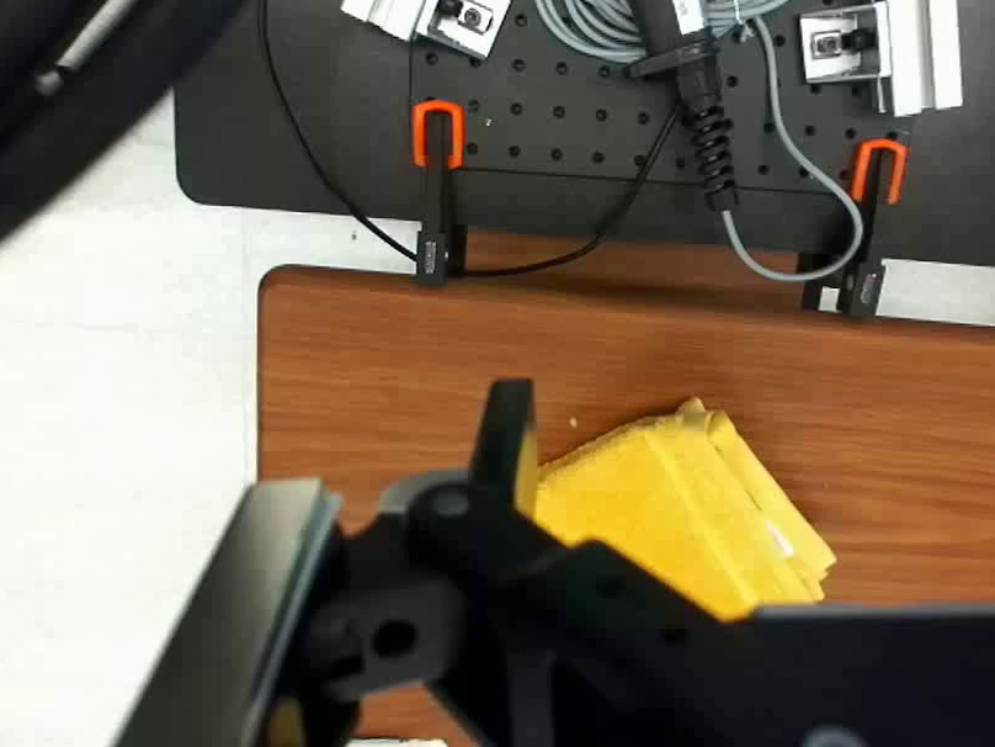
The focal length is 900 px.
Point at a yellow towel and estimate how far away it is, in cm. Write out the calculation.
Position in the image: (666, 492)
Endpoints: (582, 446), (829, 567)
Size in the image = sqrt((829 - 582)^2 + (567 - 446)^2) = 275 px
Actual size: about 17.3 cm
Depth = focal length * actual size / size in the image = 900 * 17.3 / 275 = 56.6 cm
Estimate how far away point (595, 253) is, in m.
0.589
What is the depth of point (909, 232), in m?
0.582
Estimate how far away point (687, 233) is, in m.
0.571
